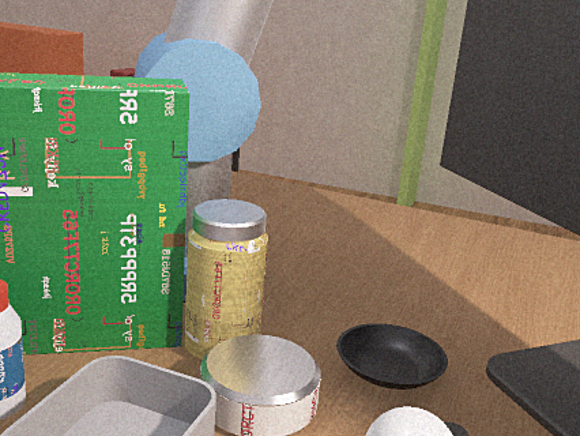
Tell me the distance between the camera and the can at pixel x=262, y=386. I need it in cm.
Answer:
45.0 centimetres.
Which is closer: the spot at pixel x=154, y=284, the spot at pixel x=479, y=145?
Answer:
The spot at pixel x=154, y=284.
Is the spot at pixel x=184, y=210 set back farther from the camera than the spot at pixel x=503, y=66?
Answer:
No.
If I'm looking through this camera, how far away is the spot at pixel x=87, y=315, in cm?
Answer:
51.8 centimetres.
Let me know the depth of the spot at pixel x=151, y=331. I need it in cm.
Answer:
53.7 centimetres.
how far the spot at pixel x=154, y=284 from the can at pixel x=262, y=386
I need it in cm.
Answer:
12.8 centimetres.
